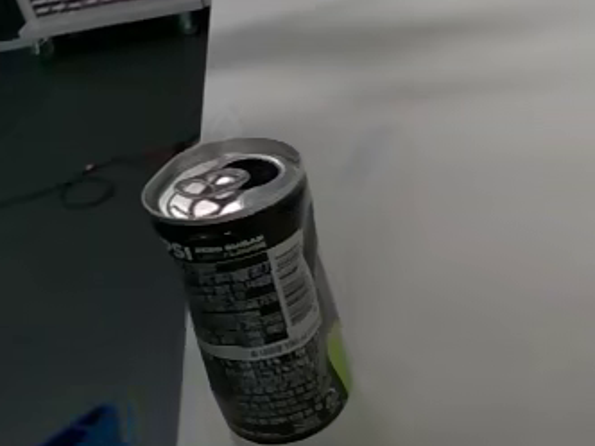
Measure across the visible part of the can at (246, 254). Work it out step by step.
True size ≈ 11.2 cm
Opposite edges: (209, 143), (307, 438)
Apparent size = √((307 - 209)² + (438 - 143)²) = 311 px
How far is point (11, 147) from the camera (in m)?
2.569
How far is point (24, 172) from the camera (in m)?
2.380
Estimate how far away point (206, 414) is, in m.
0.276
